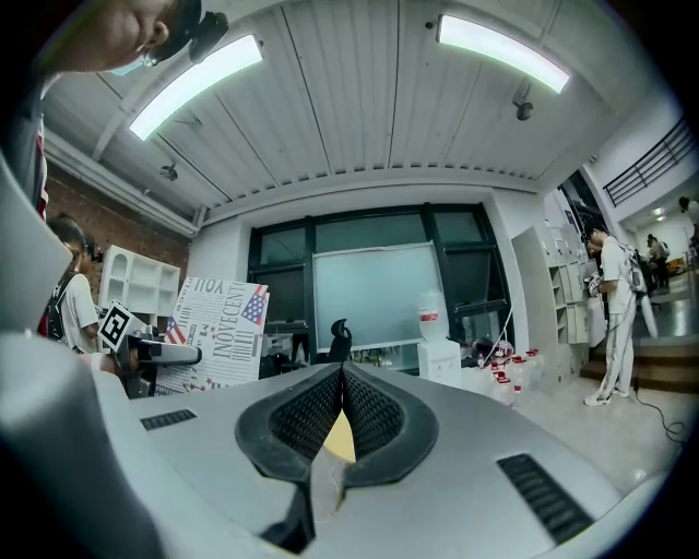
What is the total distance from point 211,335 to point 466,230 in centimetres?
290.5

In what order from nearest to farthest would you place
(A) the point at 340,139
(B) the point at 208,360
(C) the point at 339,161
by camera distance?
(B) the point at 208,360 → (A) the point at 340,139 → (C) the point at 339,161

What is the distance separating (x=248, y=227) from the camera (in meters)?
2.249

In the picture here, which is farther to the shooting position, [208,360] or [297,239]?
[297,239]

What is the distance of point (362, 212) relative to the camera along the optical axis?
2.215 meters

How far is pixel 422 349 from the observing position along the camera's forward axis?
1.342m

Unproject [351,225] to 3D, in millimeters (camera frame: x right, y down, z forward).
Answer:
(72, -828, 2289)

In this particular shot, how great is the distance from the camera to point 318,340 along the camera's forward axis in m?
1.968

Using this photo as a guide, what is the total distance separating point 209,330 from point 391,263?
2026 mm

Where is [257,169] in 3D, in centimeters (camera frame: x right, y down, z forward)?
(-107.7, -138.2, 164.3)

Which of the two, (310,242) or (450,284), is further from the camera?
(310,242)

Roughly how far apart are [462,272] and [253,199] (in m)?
3.031

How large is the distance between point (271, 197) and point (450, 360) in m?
2.731

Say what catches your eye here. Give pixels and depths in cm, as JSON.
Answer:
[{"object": "printed book", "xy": [217, 326], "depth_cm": 21.3}]

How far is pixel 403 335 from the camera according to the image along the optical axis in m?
1.877

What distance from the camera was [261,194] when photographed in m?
2.002

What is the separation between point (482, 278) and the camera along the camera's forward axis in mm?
1935

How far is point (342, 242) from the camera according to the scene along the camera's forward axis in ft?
7.432
